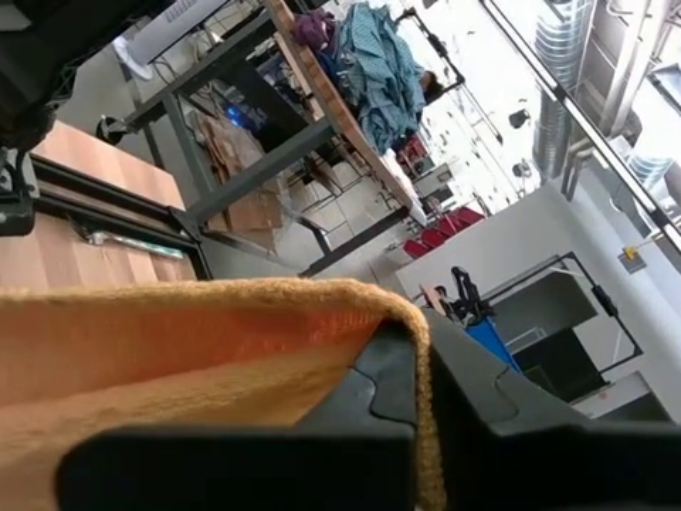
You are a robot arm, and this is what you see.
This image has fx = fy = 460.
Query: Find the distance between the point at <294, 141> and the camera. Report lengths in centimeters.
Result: 166.9cm from the camera.
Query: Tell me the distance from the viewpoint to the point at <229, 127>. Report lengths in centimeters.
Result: About 204.2cm from the camera.
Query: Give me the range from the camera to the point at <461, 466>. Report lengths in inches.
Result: Its depth is about 2.6in.
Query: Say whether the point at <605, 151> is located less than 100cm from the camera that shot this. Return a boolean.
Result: false
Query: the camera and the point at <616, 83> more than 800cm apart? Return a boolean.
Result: false
